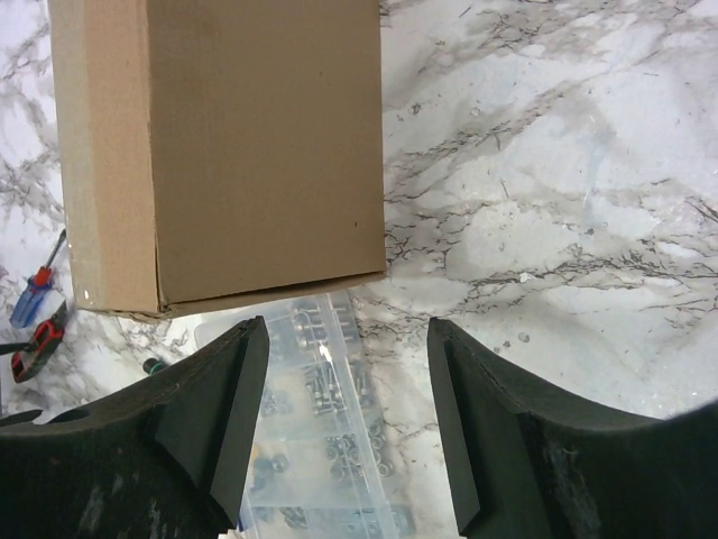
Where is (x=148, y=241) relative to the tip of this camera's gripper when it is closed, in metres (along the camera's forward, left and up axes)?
(0.015, 0.075, 0.031)

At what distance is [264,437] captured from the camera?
1.272ft

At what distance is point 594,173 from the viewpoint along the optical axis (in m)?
0.25

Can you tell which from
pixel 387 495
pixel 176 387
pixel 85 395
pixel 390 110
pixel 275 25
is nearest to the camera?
pixel 176 387

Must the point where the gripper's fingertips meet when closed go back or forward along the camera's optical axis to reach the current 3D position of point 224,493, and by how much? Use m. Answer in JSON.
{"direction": "back", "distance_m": 0.041}

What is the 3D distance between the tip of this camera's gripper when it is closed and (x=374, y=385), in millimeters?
196

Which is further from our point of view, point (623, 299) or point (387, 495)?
point (387, 495)

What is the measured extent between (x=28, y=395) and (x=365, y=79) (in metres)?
0.65

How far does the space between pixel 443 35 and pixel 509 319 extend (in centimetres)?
19.0

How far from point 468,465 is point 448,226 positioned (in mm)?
215

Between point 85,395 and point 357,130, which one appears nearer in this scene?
point 357,130

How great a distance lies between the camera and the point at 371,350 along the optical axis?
33.2 centimetres

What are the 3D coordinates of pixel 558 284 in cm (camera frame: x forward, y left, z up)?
(26.4, -11.8, -0.7)

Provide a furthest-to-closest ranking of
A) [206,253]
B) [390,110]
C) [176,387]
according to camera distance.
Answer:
1. [390,110]
2. [206,253]
3. [176,387]

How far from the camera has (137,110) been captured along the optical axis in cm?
16.2

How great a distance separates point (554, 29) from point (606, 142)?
7.3 cm

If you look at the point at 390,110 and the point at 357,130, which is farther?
the point at 390,110

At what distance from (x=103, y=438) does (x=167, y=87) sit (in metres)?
0.15

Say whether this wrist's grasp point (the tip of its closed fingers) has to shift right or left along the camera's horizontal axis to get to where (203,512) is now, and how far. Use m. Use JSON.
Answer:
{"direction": "left", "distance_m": 0.029}

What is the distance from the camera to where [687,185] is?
22.9cm

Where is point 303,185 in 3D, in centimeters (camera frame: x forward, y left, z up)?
(23.7, 3.2, 4.7)

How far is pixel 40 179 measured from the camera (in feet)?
1.80

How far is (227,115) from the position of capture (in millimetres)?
191

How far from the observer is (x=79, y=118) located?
17.9 cm

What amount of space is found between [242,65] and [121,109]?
5.8 centimetres

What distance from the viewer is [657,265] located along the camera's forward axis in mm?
238

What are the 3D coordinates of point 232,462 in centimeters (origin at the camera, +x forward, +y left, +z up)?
(11.5, 3.4, -5.0)
